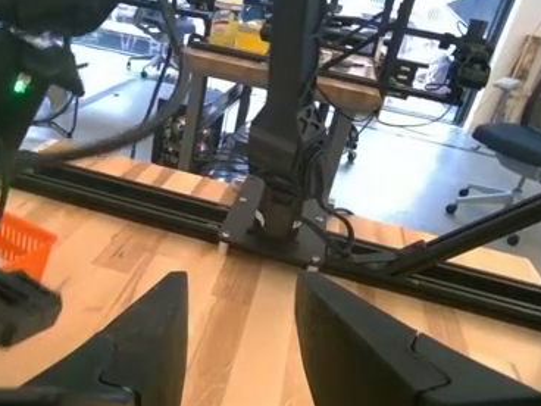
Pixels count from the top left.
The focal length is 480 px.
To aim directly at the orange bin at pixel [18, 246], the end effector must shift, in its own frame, down.
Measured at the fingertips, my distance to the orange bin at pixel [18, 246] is 389 mm.
